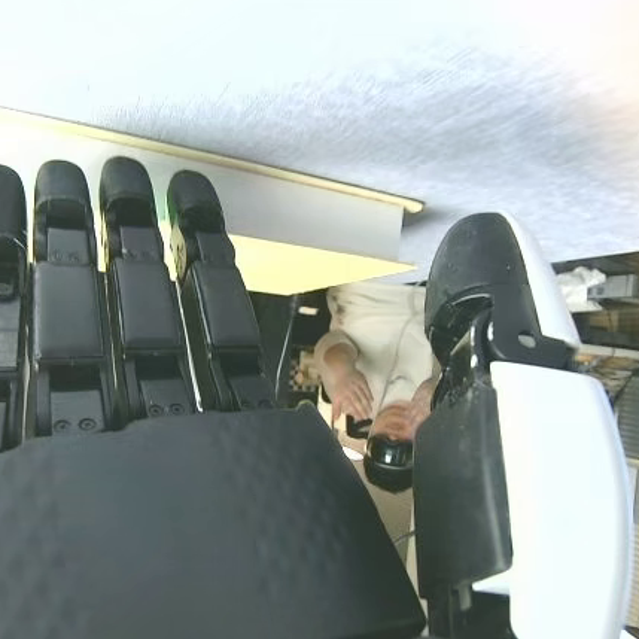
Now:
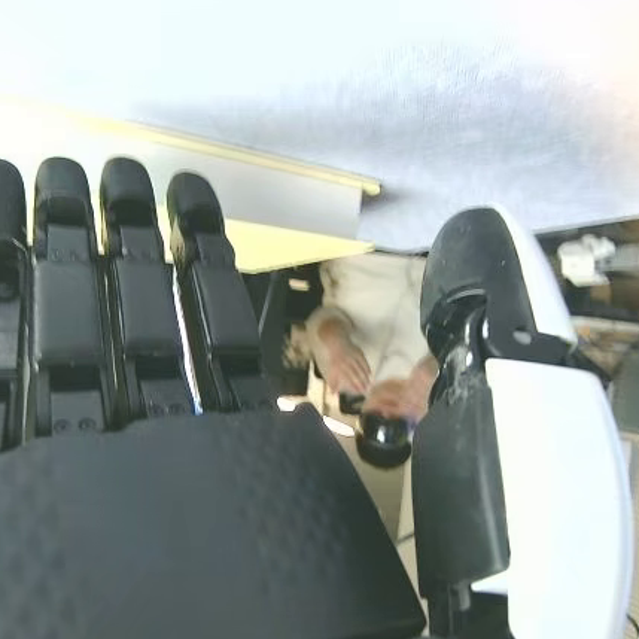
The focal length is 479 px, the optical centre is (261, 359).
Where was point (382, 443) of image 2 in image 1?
[388, 464]
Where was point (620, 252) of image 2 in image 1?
[611, 282]
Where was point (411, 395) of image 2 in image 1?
[416, 415]
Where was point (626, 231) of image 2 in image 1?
[615, 264]
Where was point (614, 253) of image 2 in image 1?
[605, 283]
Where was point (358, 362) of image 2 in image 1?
[361, 389]
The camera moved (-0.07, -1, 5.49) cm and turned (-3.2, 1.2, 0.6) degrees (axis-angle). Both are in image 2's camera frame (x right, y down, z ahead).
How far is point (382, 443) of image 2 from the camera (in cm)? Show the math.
Same point in image 1: (388, 464)
Lens distortion: small
With the camera's turn undone = (388, 464) rotated by (3.2, -1.2, -0.6) degrees = (377, 435)
Parallax in y = 435 − 443 = -8 px, too small to triangulate
Estimated depth ≈ 141.8 cm
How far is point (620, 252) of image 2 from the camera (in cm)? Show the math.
Same point in image 1: (611, 282)
Lens distortion: too large to triangulate
Estimated depth ≈ 87.4 cm
